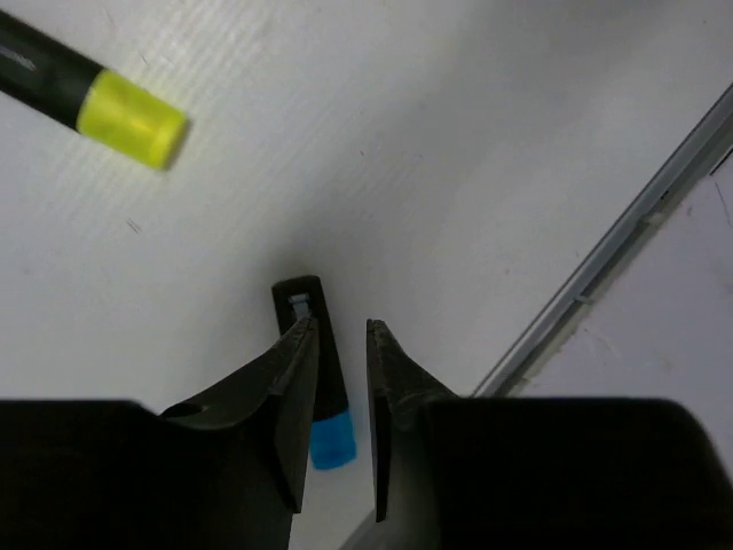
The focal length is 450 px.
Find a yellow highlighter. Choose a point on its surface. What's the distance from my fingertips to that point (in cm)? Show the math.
Where the fingertips would meet: pixel (341, 330), depth ≈ 14.9 cm
Yellow highlighter: pixel (47, 75), depth ≈ 16.3 cm
Forward = object depth - fingertip depth = 16.3 - 14.9 = 1.4 cm
Right of the fingertips ≈ -10.9 cm
Down from the fingertips ≈ -9.2 cm
Straight-line distance = √(forward² + right² + down²) = √(1.4² + (-10.9)² + (-9.2)²) = 14.3 cm
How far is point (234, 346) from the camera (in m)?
0.225
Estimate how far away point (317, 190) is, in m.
0.215
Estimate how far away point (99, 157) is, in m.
0.188
